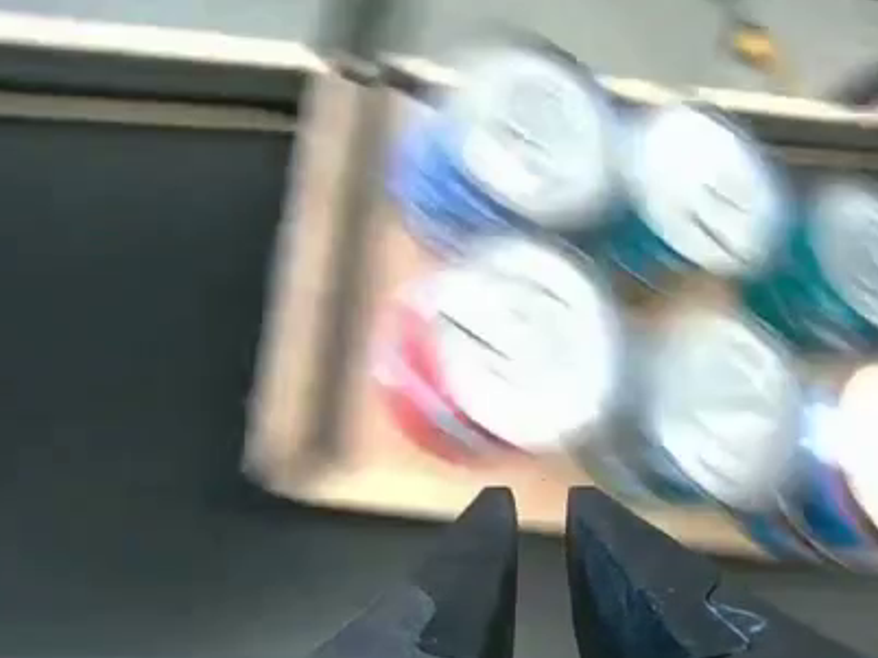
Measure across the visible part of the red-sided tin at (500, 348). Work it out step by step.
Actual size: about 9.6 cm
Endpoints: (381, 348), (619, 348)
Size in pixels = 619 - 381 = 238 px
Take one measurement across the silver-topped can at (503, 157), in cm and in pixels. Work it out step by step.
Actual size: about 7.5 cm
Endpoints: (484, 47), (516, 227)
Size in pixels = sqrt((516 - 484)^2 + (227 - 47)^2) = 183 px
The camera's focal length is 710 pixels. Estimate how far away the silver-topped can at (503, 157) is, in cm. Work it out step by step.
Distance = focal length * actual size / size in pixels = 710 * 7.5 / 183 = 29.1 cm
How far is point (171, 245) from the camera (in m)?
0.32
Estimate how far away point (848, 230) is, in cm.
34.7
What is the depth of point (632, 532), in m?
0.09
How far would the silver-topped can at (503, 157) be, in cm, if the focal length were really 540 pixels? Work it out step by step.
Distance = focal length * actual size / size in pixels = 540 * 7.5 / 183 = 22.1 cm
